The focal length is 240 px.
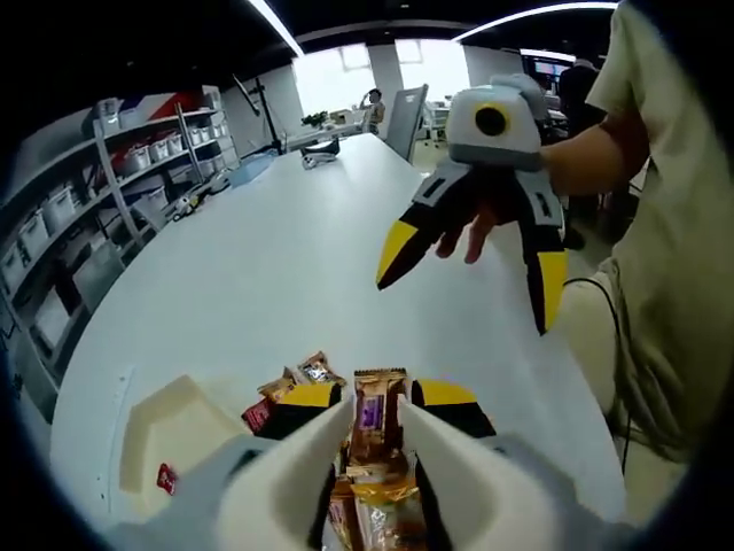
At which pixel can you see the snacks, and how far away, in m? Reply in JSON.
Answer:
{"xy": [373, 416], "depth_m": 0.149}

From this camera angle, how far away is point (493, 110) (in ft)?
0.436

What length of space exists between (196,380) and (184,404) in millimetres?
41

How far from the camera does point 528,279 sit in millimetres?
130

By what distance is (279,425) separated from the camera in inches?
2.74

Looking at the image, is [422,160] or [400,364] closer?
[400,364]

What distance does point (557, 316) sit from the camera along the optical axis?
192 millimetres

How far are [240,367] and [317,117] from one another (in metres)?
3.836

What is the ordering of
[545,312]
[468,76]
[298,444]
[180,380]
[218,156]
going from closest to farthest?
1. [298,444]
2. [545,312]
3. [180,380]
4. [218,156]
5. [468,76]

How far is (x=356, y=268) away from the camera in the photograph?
0.311 metres

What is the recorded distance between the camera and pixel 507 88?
0.136 m

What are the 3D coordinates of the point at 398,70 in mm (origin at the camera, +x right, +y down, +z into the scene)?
(547, -4321, 3765)

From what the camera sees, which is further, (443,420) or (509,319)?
(509,319)

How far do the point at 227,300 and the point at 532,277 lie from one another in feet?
1.182

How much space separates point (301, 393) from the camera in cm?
9.4

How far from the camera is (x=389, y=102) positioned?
4.156m

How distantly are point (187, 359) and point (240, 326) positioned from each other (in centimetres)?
9.2

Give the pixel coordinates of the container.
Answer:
(172, 429)

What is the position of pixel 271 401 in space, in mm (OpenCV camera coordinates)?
(-84, 105, 169)
